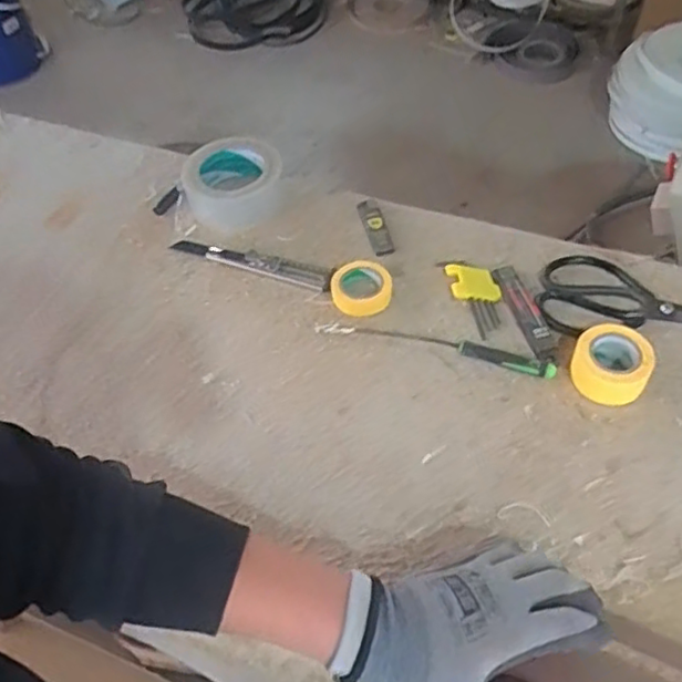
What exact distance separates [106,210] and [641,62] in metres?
1.79

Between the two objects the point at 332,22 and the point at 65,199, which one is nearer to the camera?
the point at 65,199

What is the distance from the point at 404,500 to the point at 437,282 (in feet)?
0.81

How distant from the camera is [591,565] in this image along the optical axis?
555mm

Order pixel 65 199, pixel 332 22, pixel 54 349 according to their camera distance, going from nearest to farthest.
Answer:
pixel 54 349
pixel 65 199
pixel 332 22

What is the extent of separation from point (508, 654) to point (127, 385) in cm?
43.3

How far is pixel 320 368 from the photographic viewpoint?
0.70 meters

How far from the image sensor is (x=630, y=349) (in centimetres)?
64.3

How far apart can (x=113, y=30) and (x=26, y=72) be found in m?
0.34

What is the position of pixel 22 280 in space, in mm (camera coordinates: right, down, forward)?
(-340, -64, 765)

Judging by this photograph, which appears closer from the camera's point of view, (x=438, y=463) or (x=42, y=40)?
(x=438, y=463)

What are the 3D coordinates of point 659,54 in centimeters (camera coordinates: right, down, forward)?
(90.4, -81.3, 203.5)

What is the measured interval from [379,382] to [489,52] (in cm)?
202.8

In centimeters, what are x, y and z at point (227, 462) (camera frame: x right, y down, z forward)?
(-10.2, 10.9, 64.3)

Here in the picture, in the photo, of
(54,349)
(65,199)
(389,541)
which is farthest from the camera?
(65,199)

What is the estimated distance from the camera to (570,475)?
1.977ft

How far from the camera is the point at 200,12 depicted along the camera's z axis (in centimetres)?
250.5

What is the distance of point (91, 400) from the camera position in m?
0.69

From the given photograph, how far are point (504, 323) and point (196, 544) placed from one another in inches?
15.06

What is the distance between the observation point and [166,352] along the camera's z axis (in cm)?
71.2

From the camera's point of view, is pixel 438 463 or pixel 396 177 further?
pixel 396 177

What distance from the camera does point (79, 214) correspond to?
837 millimetres

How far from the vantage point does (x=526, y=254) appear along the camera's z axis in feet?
2.45
